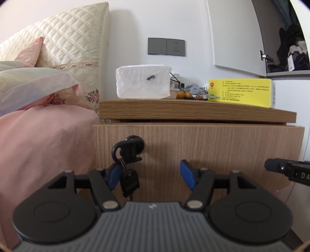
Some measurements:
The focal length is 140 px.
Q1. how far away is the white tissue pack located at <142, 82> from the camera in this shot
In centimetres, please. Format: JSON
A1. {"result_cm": 22}

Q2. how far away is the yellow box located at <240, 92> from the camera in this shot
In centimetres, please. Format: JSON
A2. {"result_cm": 24}

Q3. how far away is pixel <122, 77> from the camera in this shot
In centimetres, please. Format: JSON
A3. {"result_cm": 22}

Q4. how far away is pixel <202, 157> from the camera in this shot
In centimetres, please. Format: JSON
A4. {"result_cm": 16}

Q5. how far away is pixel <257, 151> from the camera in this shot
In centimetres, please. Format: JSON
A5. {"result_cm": 16}

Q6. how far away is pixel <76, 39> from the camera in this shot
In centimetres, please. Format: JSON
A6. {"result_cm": 42}

